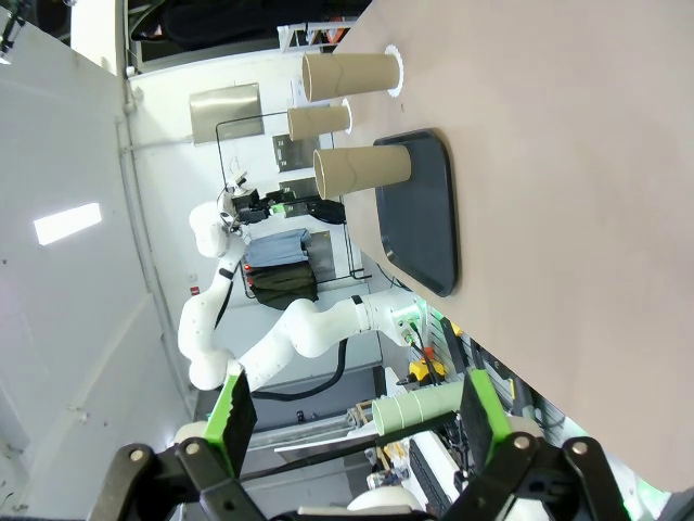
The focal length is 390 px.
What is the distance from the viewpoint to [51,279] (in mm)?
2038

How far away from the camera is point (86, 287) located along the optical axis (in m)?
2.542

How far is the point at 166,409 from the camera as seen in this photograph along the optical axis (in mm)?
3966

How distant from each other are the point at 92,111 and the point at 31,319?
1871mm

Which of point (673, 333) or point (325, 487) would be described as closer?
point (673, 333)

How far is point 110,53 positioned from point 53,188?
5.747 ft

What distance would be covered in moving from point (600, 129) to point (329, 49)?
3563mm

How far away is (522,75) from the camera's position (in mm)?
332

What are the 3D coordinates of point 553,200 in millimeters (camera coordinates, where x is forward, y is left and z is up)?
(340, -193, 68)

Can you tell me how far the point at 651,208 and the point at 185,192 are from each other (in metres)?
4.270

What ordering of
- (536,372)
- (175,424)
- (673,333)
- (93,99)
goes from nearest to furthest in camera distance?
(673,333), (536,372), (93,99), (175,424)

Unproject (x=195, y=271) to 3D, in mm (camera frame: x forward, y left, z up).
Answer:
(4193, 1760, -13)

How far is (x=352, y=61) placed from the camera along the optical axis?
0.585 m

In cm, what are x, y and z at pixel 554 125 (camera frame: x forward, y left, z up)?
(31.1, -18.6, 13.3)

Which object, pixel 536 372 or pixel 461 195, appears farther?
pixel 461 195

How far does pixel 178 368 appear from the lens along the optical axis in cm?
443.7

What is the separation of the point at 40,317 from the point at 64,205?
849 millimetres

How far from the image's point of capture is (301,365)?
458.4 centimetres

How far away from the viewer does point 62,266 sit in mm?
2202

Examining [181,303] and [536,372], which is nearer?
[536,372]

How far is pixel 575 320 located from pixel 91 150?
11.458ft

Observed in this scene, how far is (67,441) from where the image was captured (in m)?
1.896

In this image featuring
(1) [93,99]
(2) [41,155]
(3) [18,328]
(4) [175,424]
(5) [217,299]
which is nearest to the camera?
(5) [217,299]
